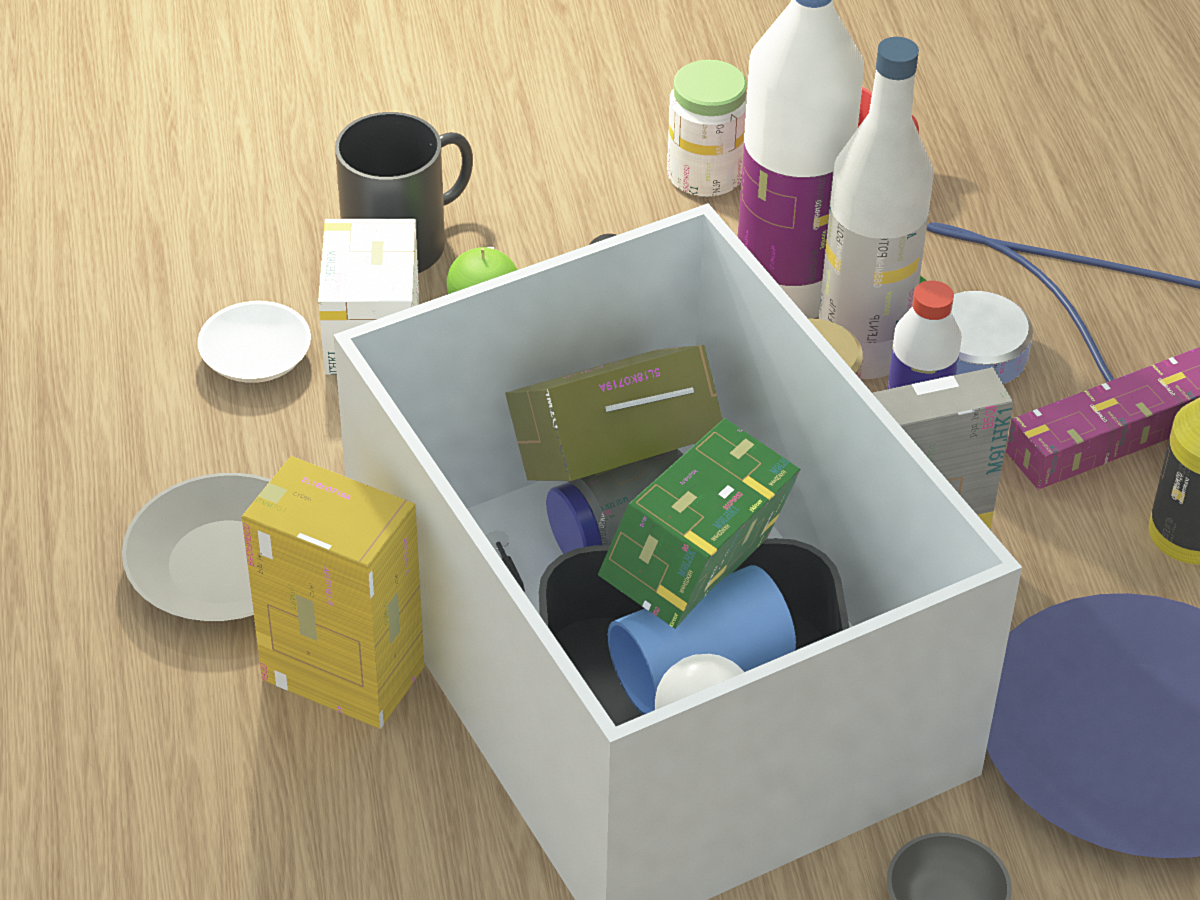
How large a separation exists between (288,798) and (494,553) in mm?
265

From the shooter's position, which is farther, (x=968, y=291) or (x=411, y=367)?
(x=968, y=291)

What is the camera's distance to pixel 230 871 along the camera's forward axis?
1770 millimetres

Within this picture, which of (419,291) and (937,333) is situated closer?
(937,333)

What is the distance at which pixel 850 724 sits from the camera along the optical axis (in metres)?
1.701

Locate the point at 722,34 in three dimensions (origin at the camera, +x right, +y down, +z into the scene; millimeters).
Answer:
(113, -383, 2419)

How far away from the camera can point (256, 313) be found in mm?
2129

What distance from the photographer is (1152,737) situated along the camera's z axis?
1.855m

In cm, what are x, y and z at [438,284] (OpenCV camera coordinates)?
(-13.4, -13.7, 217.8)

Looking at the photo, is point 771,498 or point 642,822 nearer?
point 642,822

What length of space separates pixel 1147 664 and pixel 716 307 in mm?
408

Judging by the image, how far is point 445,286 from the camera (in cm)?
217.7

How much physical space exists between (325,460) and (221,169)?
36.6 cm

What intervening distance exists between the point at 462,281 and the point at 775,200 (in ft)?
0.856

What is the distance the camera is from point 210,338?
83.01 inches

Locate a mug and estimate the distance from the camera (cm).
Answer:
(714, 627), 178.6 cm

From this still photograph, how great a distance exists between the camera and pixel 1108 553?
198.1 cm

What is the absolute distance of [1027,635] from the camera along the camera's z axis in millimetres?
1897
